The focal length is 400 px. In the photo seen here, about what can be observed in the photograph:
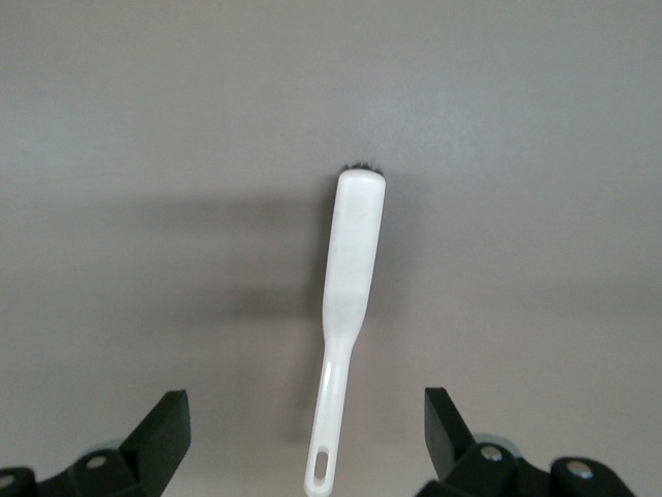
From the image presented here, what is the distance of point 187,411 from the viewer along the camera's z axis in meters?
0.15

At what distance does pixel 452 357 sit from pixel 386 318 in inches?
3.05

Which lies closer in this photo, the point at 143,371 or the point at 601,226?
the point at 601,226

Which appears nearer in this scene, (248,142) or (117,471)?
(117,471)

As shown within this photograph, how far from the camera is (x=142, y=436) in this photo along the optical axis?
0.385 ft

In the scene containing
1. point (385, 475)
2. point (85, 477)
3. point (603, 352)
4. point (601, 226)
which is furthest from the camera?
point (385, 475)

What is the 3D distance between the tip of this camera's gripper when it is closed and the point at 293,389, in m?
0.26

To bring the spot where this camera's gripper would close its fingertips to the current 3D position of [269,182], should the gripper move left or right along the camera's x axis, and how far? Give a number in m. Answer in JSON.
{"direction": "left", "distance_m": 0.048}

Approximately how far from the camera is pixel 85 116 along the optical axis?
0.36 metres

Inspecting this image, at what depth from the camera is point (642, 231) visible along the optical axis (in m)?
0.36

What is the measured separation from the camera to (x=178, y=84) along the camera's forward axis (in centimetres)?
35.4

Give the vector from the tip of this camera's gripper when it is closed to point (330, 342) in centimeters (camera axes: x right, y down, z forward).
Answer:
(0.8, 1.7, 17.2)

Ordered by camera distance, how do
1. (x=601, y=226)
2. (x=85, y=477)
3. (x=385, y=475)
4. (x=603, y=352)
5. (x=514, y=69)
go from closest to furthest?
(x=85, y=477) → (x=514, y=69) → (x=601, y=226) → (x=603, y=352) → (x=385, y=475)

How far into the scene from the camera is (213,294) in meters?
0.39

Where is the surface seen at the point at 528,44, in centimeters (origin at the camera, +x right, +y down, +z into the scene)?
(16.5, -17.5, 33.6)

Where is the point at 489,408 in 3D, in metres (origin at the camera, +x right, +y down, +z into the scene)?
(0.158, 0.160, 0.402)

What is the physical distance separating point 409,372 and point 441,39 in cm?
30.7

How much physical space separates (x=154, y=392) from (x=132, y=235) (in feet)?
0.54

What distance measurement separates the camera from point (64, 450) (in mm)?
431

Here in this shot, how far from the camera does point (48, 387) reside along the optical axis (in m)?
0.42

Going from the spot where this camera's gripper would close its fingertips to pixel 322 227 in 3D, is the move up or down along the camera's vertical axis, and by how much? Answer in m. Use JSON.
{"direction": "up", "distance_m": 0.081}

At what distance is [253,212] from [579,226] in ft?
0.99

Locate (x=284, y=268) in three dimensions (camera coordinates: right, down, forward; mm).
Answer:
(-46, 18, 384)

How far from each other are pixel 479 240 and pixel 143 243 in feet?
1.05

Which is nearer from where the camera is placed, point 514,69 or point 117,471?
point 117,471

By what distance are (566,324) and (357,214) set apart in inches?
9.40

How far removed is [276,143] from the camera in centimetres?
36.2
